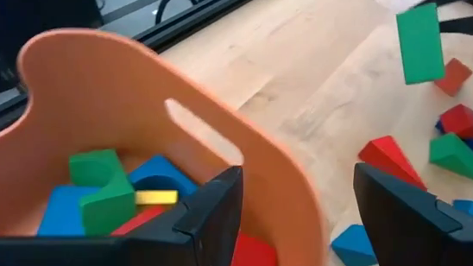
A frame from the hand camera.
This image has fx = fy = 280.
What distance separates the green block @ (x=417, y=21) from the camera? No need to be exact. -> roughly 9 inches
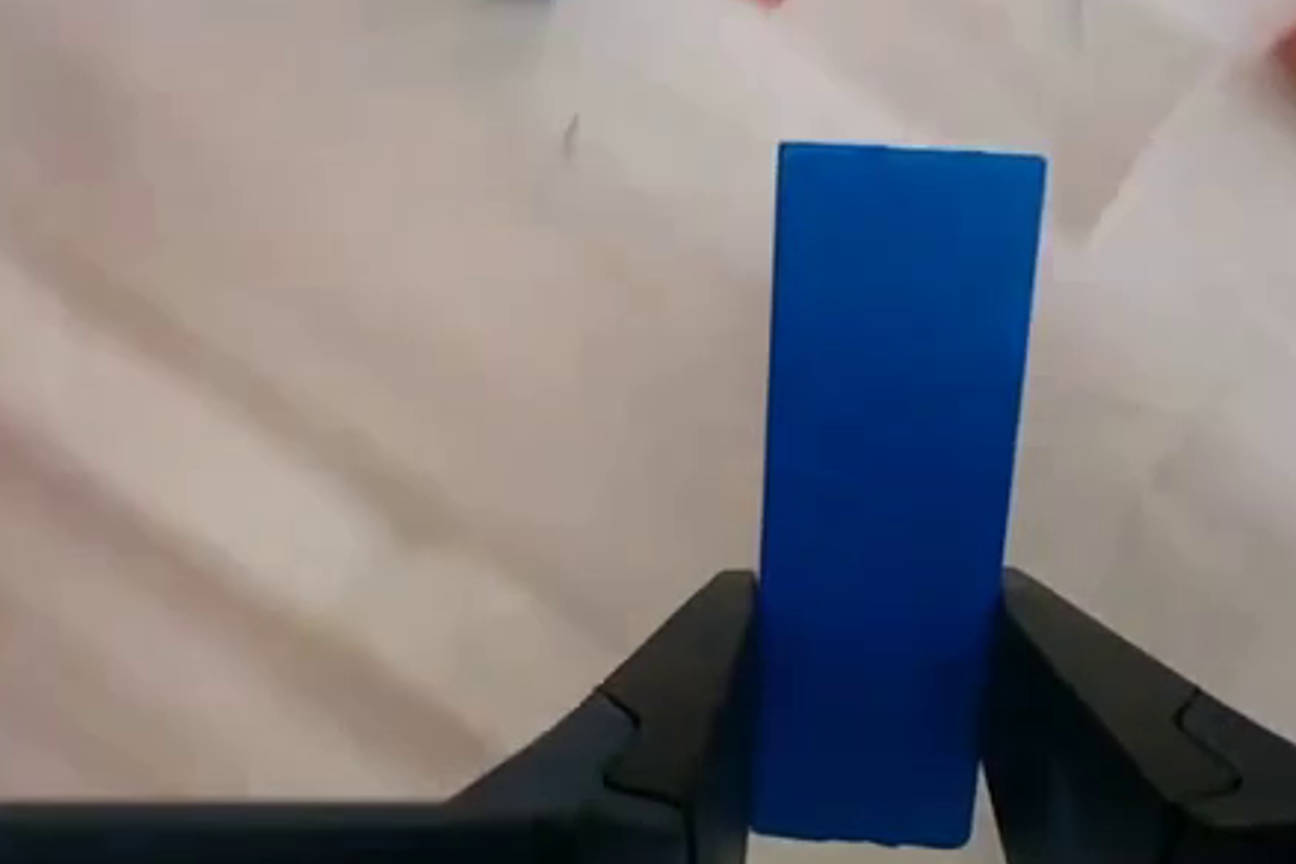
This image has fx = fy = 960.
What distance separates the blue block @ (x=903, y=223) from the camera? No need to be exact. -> roughly 4 inches
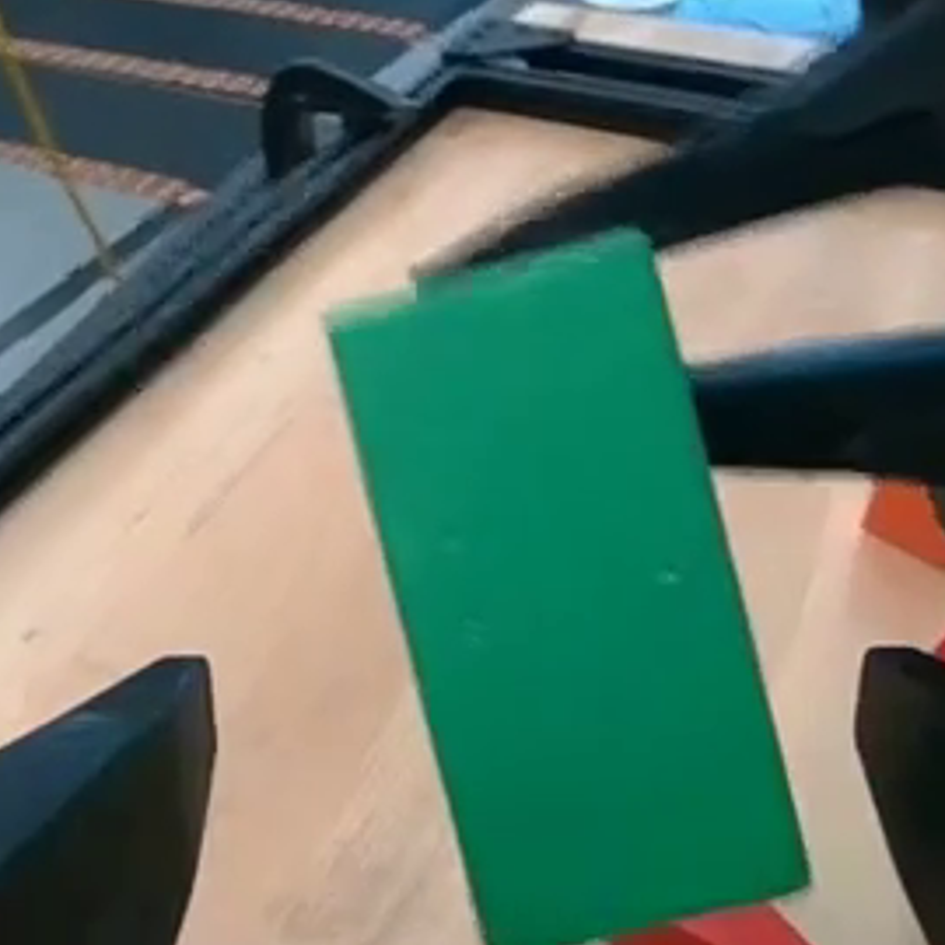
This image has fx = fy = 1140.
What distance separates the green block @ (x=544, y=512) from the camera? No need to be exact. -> roughly 4 inches
